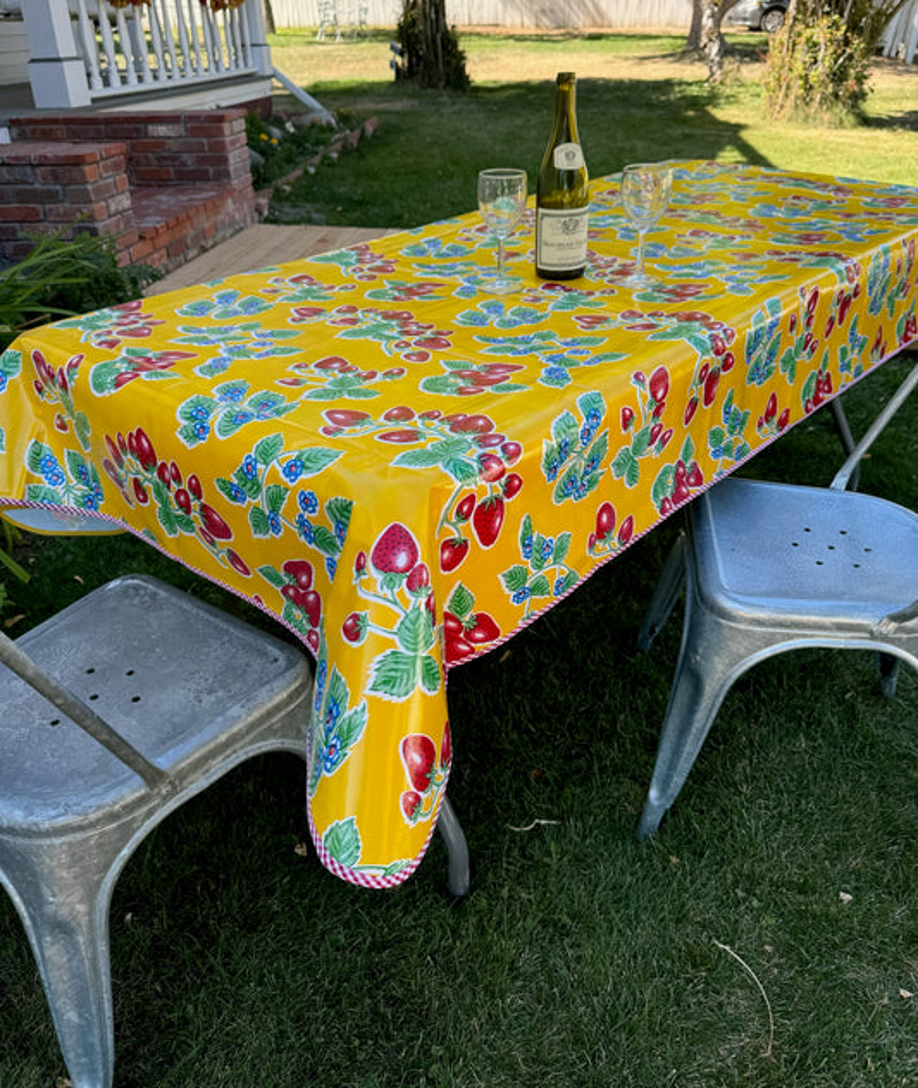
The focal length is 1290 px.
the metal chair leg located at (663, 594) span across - 0.04 m
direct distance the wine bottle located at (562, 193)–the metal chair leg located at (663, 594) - 0.68 m
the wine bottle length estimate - 0.29 m
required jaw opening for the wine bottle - 0.07 m
